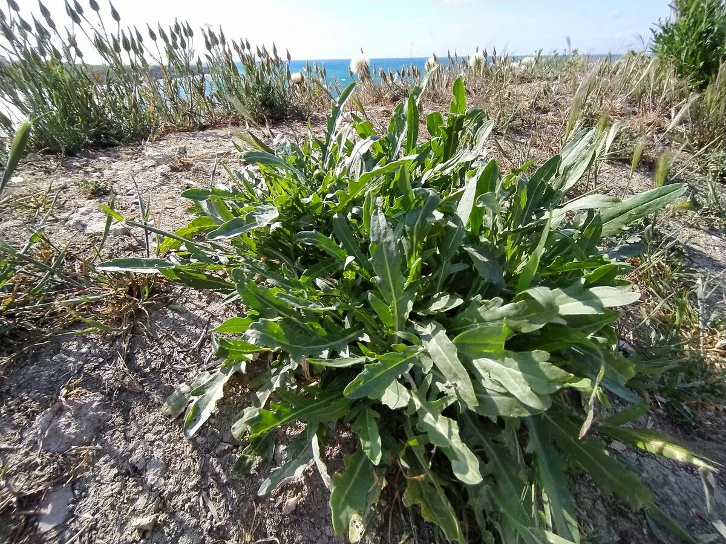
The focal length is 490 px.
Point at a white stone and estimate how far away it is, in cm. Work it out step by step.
Position in the image: (94, 222)
Endpoints: (68, 217), (127, 231)
Size in the image = √((127 − 68)² + (231 − 217)²) = 61 px
Actual size ≈ 7.6 cm
Distance from the camera = focal length × actual size / size in the image = 490 × 7.6 / 61 = 61.0 cm
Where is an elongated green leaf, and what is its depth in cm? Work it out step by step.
Position in the image: (388, 267)
Endpoints: (376, 209), (400, 329)
Size in the image = √((400 − 376)² + (329 − 209)²) = 122 px
Actual size ≈ 10.0 cm
Distance from the camera = focal length × actual size / size in the image = 490 × 10.0 / 122 = 40.2 cm
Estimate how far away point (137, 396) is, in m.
0.45
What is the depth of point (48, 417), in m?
0.43
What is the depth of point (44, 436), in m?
0.42
